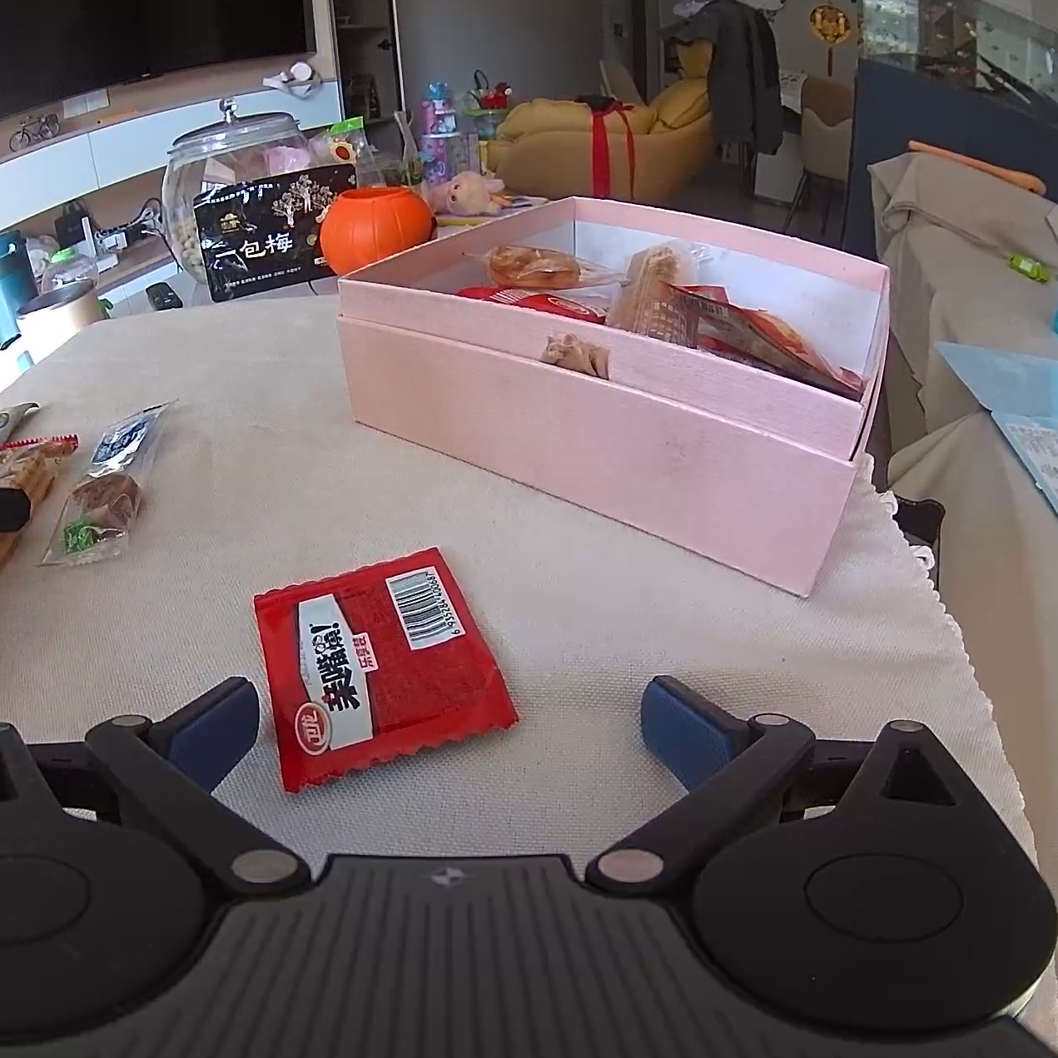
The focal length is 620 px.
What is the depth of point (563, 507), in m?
0.210
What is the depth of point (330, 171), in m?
0.747
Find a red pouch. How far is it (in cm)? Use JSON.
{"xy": [377, 658], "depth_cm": 16.2}
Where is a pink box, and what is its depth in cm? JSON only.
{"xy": [723, 459], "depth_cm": 16.1}
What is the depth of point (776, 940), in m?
0.041
